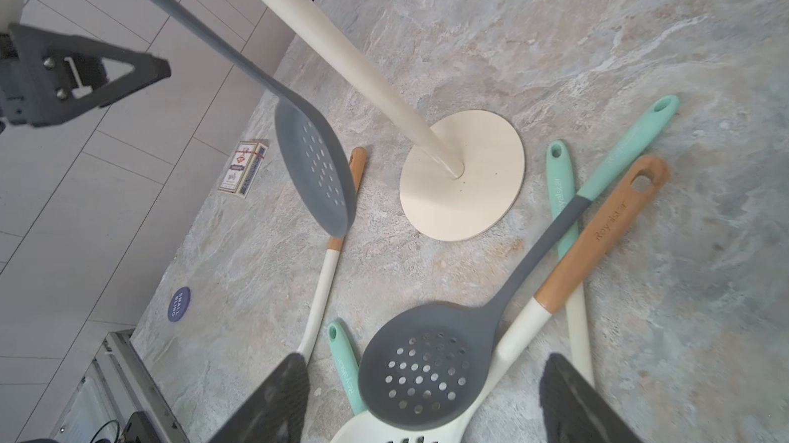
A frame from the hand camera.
[INFO] fingertip-to-wooden handle at [628, 200] distance: 20 cm.
